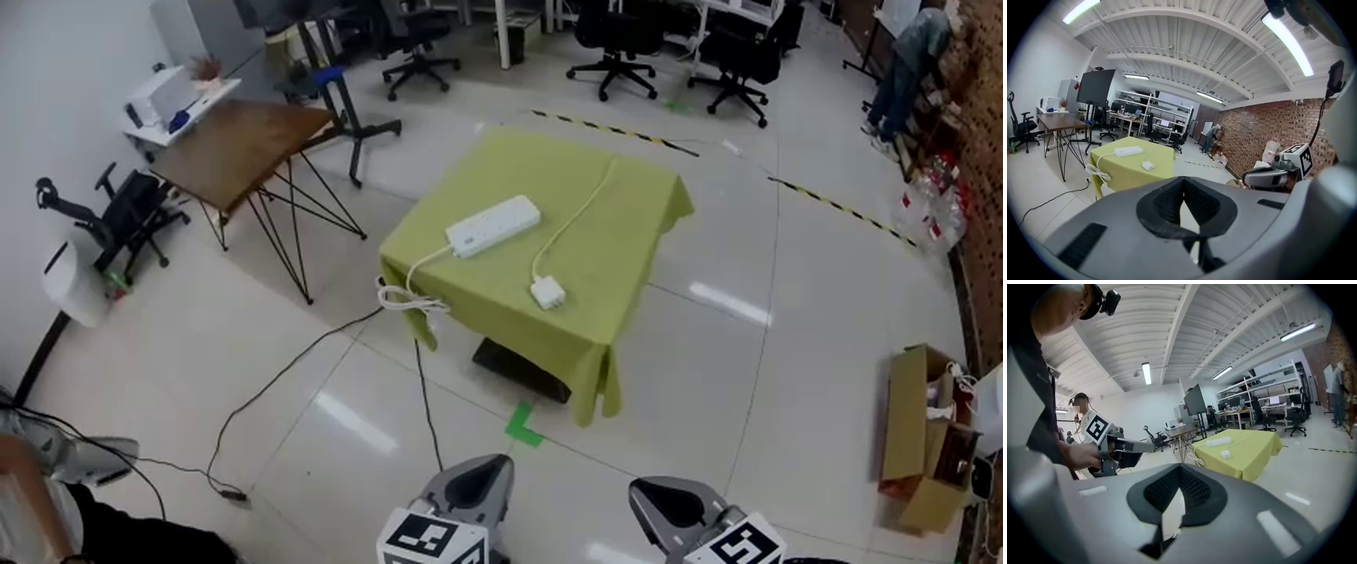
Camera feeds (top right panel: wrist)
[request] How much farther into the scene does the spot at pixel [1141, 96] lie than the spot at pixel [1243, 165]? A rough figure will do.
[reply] 5 feet
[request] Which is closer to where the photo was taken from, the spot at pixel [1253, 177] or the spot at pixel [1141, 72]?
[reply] the spot at pixel [1253, 177]
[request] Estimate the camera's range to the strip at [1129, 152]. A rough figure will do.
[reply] 2 feet
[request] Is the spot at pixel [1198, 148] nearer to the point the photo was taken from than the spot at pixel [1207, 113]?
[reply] yep
